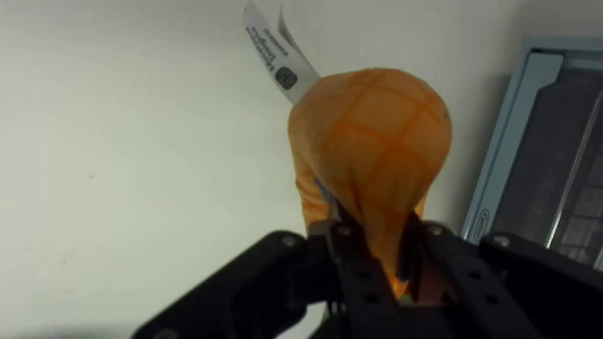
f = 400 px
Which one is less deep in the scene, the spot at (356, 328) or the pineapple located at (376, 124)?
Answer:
The spot at (356, 328).
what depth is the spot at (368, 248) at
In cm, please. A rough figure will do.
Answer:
I'd estimate 12 cm.
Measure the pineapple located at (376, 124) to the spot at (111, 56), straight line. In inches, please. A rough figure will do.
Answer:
Around 8 in, point to point.
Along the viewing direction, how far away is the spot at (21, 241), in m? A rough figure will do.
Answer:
0.30 m, roughly.
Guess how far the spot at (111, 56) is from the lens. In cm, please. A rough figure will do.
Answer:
The camera is 27 cm from the spot at (111, 56).
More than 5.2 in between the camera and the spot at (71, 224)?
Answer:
Yes
